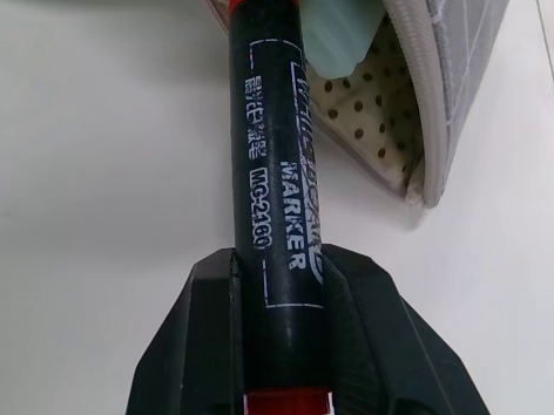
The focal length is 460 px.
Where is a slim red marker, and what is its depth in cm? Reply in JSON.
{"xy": [272, 176], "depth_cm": 9.3}
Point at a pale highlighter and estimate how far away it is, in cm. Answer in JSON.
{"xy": [339, 19], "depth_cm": 11.9}
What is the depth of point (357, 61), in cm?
12.9
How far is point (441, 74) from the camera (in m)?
0.109
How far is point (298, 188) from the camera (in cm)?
9.2
